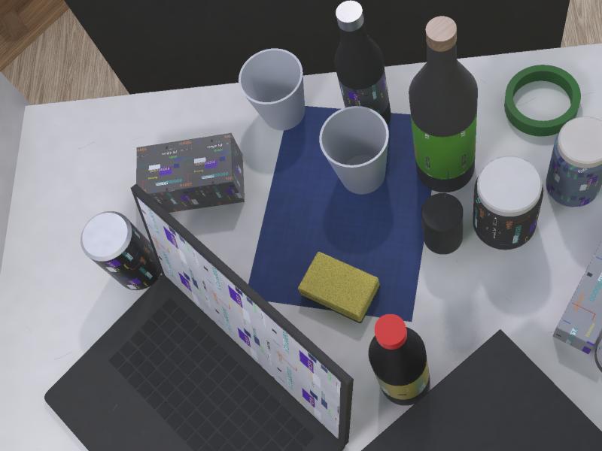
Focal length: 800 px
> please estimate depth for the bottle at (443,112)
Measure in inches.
34.1 in
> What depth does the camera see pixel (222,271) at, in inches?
32.7 in
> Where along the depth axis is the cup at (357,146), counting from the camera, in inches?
41.9 in
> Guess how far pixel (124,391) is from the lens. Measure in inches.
39.5 in
